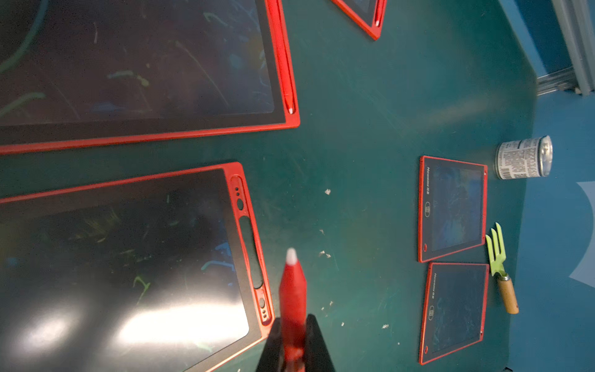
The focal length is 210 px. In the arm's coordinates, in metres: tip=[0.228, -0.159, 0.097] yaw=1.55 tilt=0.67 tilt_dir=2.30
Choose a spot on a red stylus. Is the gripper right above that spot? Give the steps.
Red stylus: at (292, 290)
Where the gripper would land: (241, 267)
Gap right in the image ≈ -0.007 m, ignoring height (the point only appears right of the landing spot because of the viewpoint)
Gap up in the image ≈ 0.020 m, ignoring height (the point only appears below the landing spot because of the viewpoint)
Image right, in the arm's axes = (cos(yaw), sin(yaw)) = (cos(1.55), sin(1.55)) = (0.021, 1.000)
Image up, in the arm's axes = (-sin(yaw), cos(yaw)) = (-1.000, 0.021)
Move = gap right × image right + gap up × image up = -0.007 × (0.021, 1.000) + 0.020 × (-1.000, 0.021) = (-0.020, -0.007) m
Goal = tip + move = (0.228, -0.159) + (-0.020, -0.007) = (0.208, -0.166) m
Distance to move = √((-0.020)² + (-0.007)²) = 0.021 m
Lined up (within 0.02 m)? 0.021 ≥ 0.02, so no
